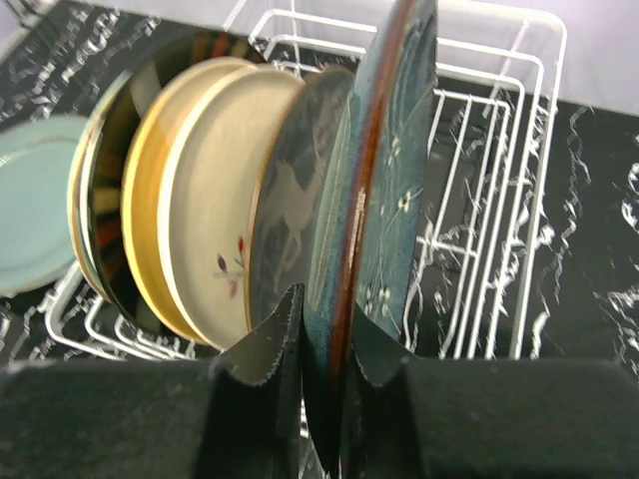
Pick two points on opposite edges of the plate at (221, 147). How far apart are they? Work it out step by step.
Actual size ≈ 15.9 cm
Opposite edges: (189, 323), (246, 70)
Size in pixels = √((246 - 189)² + (323 - 70)²) = 259 px
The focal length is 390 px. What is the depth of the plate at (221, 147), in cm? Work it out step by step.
Distance from the camera = focal length × actual size / size in pixels = 390 × 15.9 / 259 = 23.9 cm
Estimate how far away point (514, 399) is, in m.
0.03
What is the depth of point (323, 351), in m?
0.10
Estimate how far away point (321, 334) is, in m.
0.10
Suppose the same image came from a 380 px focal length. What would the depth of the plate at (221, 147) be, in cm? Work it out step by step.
Distance from the camera = focal length × actual size / size in pixels = 380 × 15.9 / 259 = 23.3 cm
